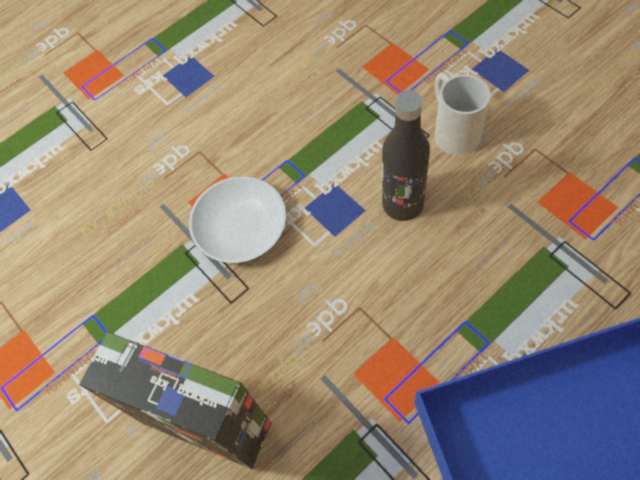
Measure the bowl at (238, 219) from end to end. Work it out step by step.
True span ~ 13.5 cm
Opposite edges: (190, 219), (284, 219)
Apparent span = 284 - 190 = 94 px
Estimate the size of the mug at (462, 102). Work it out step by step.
True span ~ 11.4 cm
Opposite edges: (462, 75), (462, 154)
Apparent span = 154 - 75 = 79 px
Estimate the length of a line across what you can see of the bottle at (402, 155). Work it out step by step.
True span ~ 5.8 cm
Opposite edges: (382, 155), (429, 155)
Apparent span = 429 - 382 = 47 px
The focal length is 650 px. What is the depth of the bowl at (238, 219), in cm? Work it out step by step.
Depth = focal length * true span / apparent span = 650 * 13.5 / 94 = 93.4 cm
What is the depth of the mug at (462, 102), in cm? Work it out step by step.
Depth = focal length * true span / apparent span = 650 * 11.4 / 79 = 93.8 cm
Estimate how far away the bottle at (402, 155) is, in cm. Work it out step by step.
Depth = focal length * true span / apparent span = 650 * 5.8 / 47 = 80.2 cm
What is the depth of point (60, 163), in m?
1.027
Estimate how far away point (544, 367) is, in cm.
81.7
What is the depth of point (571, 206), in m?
0.918
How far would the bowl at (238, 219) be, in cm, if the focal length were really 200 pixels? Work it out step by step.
Depth = focal length * true span / apparent span = 200 * 13.5 / 94 = 28.7 cm
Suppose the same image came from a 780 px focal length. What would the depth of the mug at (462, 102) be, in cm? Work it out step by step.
Depth = focal length * true span / apparent span = 780 * 11.4 / 79 = 112.6 cm
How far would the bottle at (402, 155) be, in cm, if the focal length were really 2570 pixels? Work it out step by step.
Depth = focal length * true span / apparent span = 2570 * 5.8 / 47 = 317.1 cm
